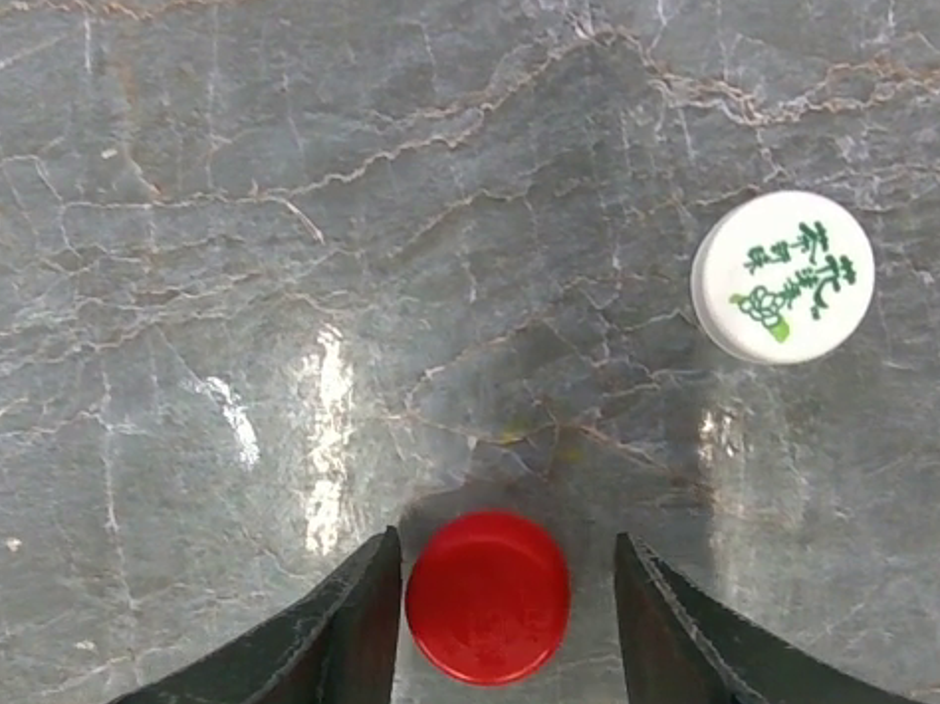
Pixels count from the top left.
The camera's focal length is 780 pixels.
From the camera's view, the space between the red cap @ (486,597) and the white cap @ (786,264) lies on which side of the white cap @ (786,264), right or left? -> Left
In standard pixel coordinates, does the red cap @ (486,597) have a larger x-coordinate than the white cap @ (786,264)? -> No
